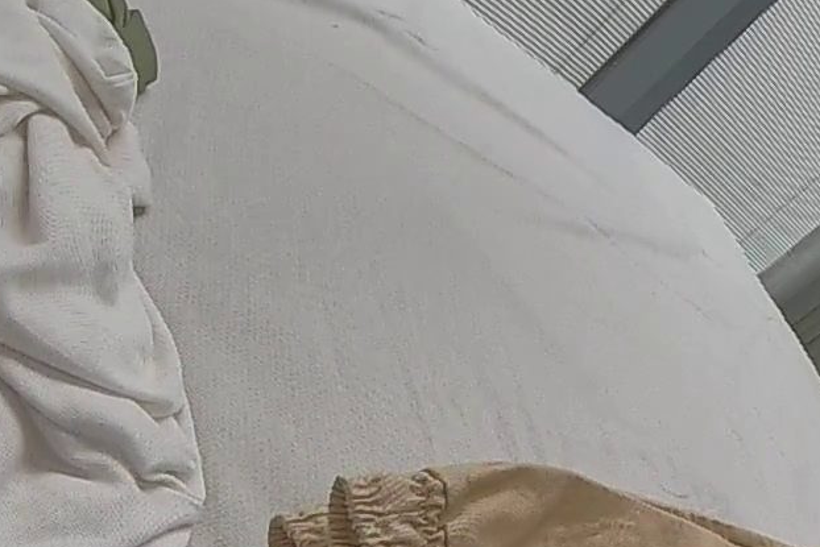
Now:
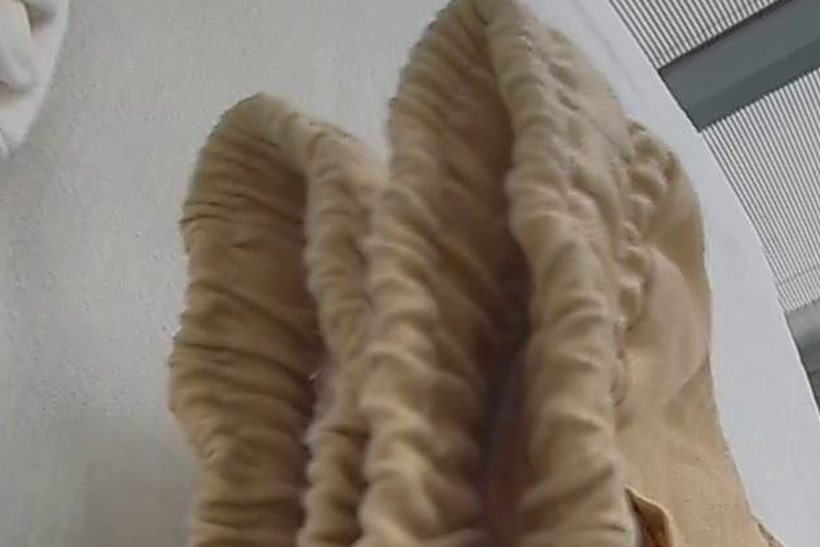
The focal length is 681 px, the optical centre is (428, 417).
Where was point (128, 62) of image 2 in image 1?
[223, 409]
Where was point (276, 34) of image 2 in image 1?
[286, 331]
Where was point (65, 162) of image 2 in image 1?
[221, 490]
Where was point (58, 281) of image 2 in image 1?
out of view
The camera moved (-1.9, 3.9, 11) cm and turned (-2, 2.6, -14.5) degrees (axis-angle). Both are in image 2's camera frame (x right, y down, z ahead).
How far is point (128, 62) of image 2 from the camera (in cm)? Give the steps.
Same point in image 1: (223, 409)
Lens distortion: too large to triangulate
Estimated depth ≈ 11.6 cm
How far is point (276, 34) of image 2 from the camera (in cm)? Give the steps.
Same point in image 1: (286, 331)
Lens distortion: too large to triangulate
Estimated depth ≈ 16.0 cm
